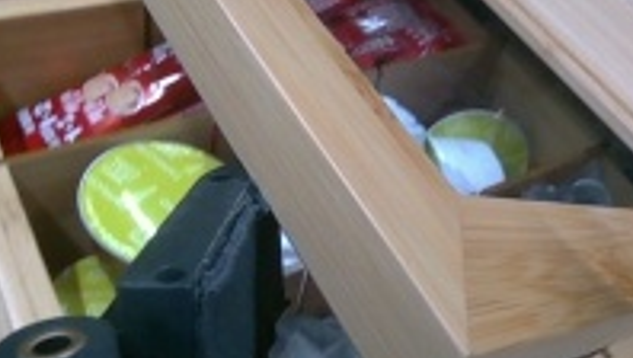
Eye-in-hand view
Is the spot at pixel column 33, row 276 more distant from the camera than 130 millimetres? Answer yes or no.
Yes
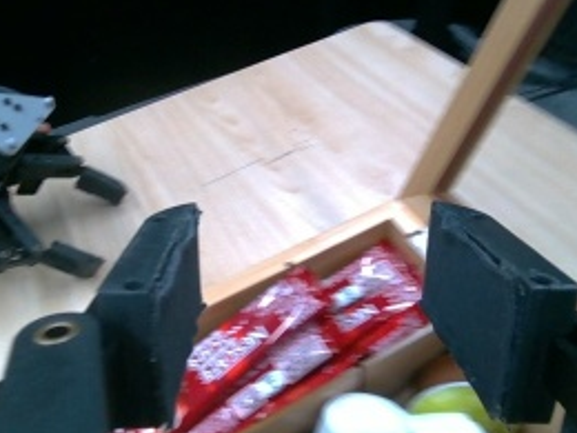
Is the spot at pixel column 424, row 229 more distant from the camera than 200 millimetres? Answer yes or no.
Yes
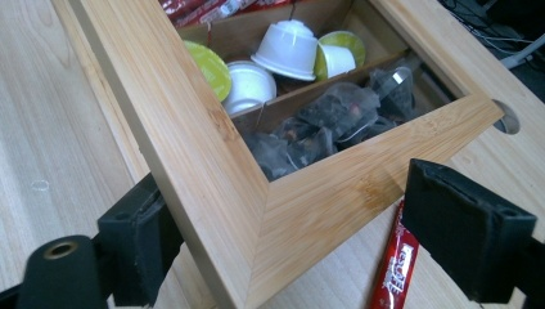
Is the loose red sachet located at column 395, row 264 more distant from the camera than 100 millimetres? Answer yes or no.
Yes
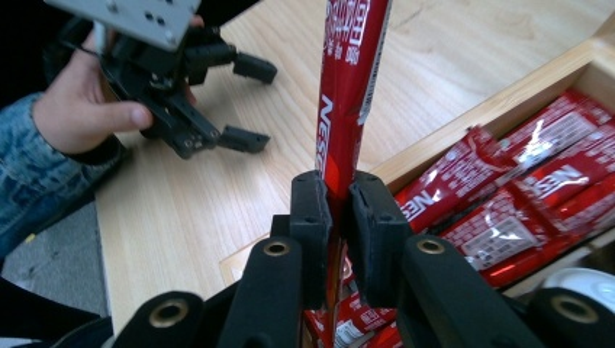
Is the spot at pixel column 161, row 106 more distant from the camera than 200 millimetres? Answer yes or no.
Yes
